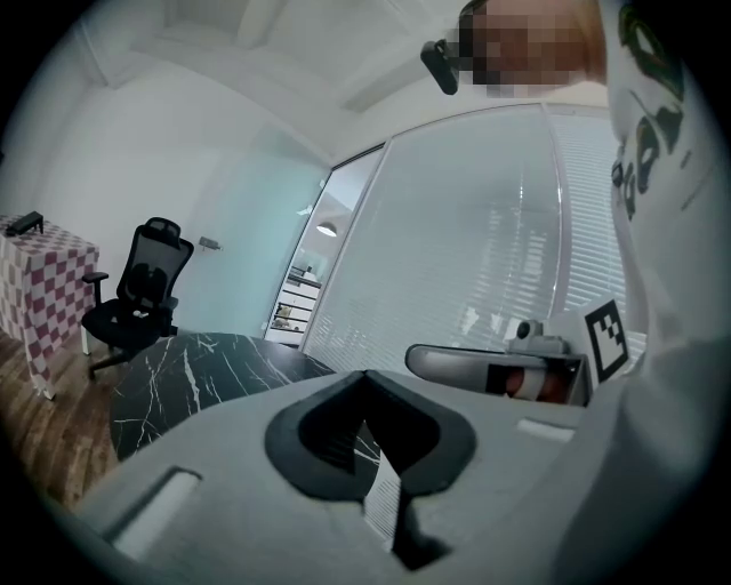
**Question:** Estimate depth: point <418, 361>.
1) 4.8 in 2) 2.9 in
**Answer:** 1

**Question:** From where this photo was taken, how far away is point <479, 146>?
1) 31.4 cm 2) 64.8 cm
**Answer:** 2

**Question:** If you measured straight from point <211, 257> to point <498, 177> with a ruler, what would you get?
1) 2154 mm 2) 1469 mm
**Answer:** 1

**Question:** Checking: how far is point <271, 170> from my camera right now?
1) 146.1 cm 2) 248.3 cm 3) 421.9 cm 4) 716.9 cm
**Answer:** 1

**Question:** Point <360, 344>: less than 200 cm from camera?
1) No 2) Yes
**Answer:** 2

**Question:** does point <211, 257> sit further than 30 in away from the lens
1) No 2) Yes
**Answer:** 2

